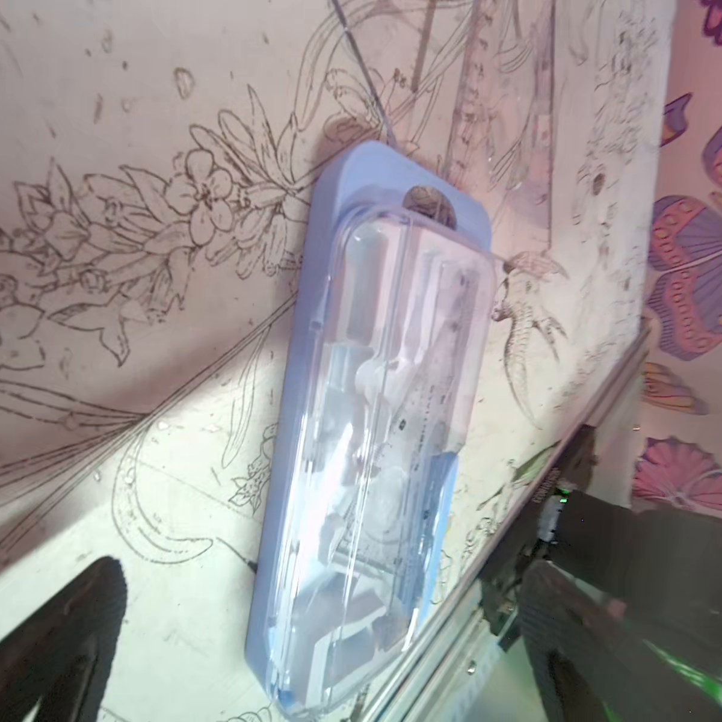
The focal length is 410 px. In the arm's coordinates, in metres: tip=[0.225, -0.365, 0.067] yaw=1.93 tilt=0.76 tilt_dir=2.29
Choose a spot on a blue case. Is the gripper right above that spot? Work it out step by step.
Blue case: at (398, 277)
Where the gripper would land: (213, 486)
Offset right in the picture ≈ 0.067 m
Offset up in the picture ≈ 0.062 m
Picture right, in the arm's axes = (cos(yaw), sin(yaw)) = (cos(1.93), sin(1.93)) = (-0.352, 0.936)
Picture up, in the arm's axes = (-sin(yaw), cos(yaw)) = (-0.936, -0.352)
Move = offset right * picture right + offset up * picture up = 0.067 * (-0.352, 0.936) + 0.062 * (-0.936, -0.352) = (-0.082, 0.041) m
New position = tip + move = (0.225, -0.365) + (-0.082, 0.041) = (0.143, -0.324) m
Length of the move = sqrt((-0.082)^2 + 0.041^2) = 0.092 m
Lined up (within 0.02 m)? 0.092 >= 0.02, so no
